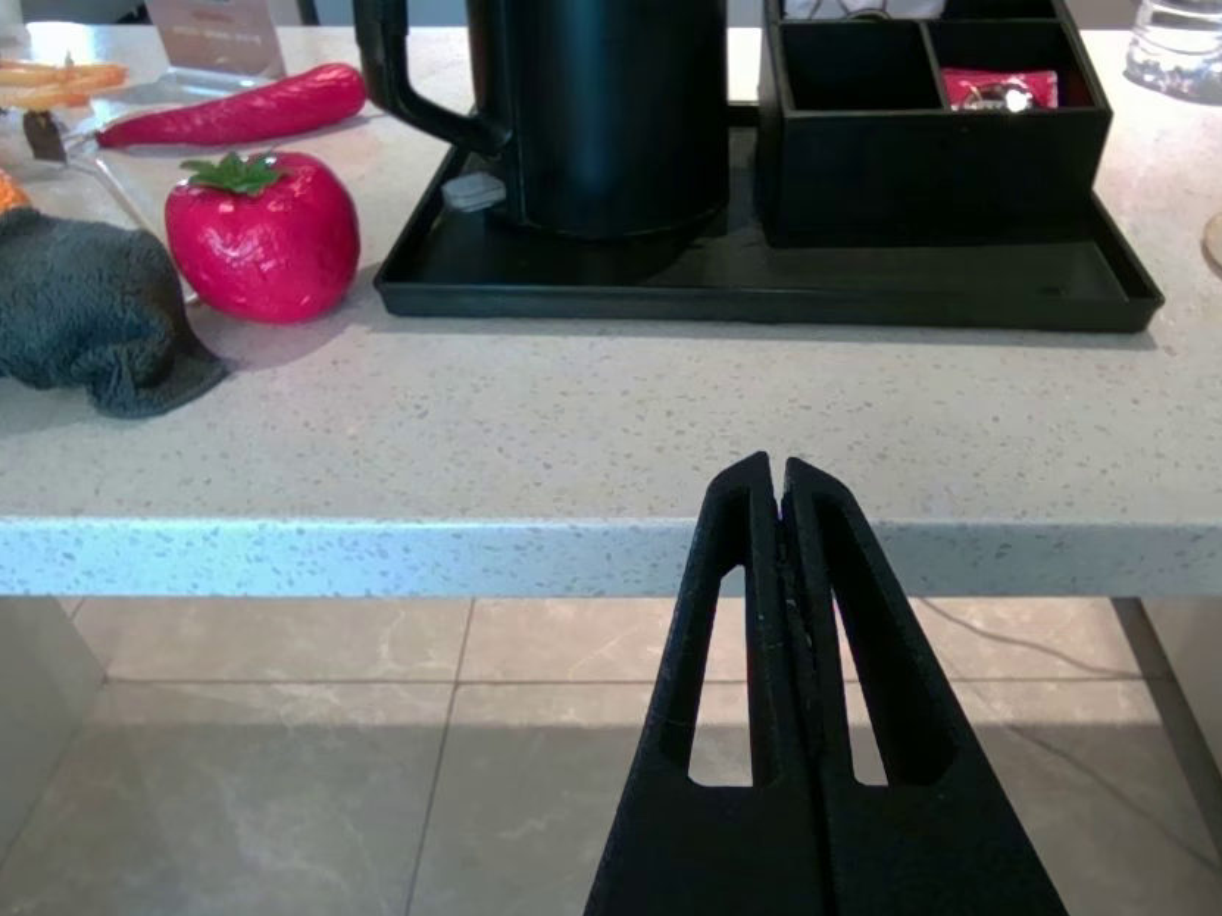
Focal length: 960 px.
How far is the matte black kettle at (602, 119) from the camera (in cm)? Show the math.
Real size ≈ 16.4 cm
Edges: (402, 119), (725, 119)
Size in the image = 725 - 402 = 323 px
Depth = focal length · real size / size in the image = 960 · 16.4 / 323 = 48.7 cm
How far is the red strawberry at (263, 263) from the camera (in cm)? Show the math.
Real size ≈ 6.9 cm
Edges: (260, 157), (265, 321)
Size in the image = √((265 - 260)² + (321 - 157)²) = 164 px
Depth = focal length · real size / size in the image = 960 · 6.9 / 164 = 40.4 cm
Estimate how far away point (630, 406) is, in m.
0.399
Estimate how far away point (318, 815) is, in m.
1.305
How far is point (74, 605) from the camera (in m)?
1.527
